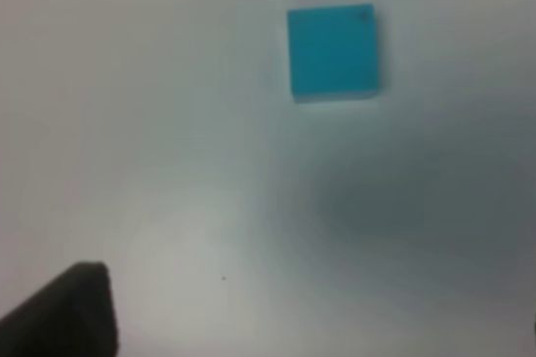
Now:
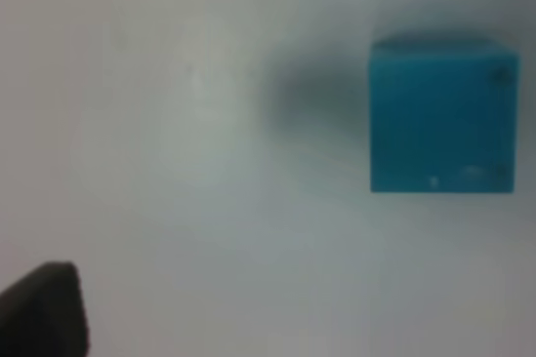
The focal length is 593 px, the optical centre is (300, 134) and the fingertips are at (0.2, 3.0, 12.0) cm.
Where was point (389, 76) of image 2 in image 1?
[299, 19]
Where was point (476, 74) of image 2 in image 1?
[350, 16]
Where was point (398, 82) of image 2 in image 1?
[305, 23]
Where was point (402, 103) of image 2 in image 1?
[308, 35]
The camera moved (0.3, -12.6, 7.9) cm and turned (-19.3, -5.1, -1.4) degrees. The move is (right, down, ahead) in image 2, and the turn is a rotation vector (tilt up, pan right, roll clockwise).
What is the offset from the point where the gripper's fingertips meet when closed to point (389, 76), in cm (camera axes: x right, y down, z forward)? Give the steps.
Same point in image 1: (299, 19)
Lens distortion: small
Without the rotation = (299, 19) rotated by (19.3, 5.1, 1.4) degrees = (362, -213)
Disparity in y = -213 - 76 = -289 px
Pixels from centre = -213 - 134 = -347 px
Depth = (focal length * move down - pixels from centre * move ahead) / disparity = (593 * (-12.6) - (-347) * 7.9) / (-289) = (-7471.8 - (-2741.3)) / (-289) = -4730.5 / (-289) = 16.4 cm
Right of the camera = (x - centre x) * depth / focal length = (389 - 300) * 16.4 / 593 = 2.5 cm
Down from the camera = (y - centre y) * depth / focal length = (76 - 134) * 16.4 / 593 = -1.6 cm
From the fingertips = (right, down, depth) - fingertips = (2.5, -1.6, 16.4) - (0.2, 3.0, 12.0) = (2.3, -4.6, 4.4) cm
Between the fingers? no
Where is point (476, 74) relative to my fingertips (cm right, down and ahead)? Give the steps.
Same point in image 1: (350, 16)
Lens distortion: small
Without the rotation = (350, 16) rotated by (19.3, 5.1, 1.4) degrees = (421, -217)
Disparity in y = -217 - 74 = -291 px
Pixels from centre = -217 - 134 = -351 px
Depth = (focal length * move down - pixels from centre * move ahead) / disparity = (593 * (-12.6) - (-351) * 7.9) / (-291) = (-7471.8 - (-2772.9)) / (-291) = -4698.9 / (-291) = 16.1 cm
Right of the camera = (x - centre x) * depth / focal length = (476 - 300) * 16.1 / 593 = 4.8 cm
Down from the camera = (y - centre y) * depth / focal length = (74 - 134) * 16.1 / 593 = -1.6 cm
From the fingertips = (right, down, depth) - fingertips = (4.8, -1.6, 16.1) - (0.2, 3.0, 12.0) = (4.6, -4.6, 4.1) cm
Between the fingers? no
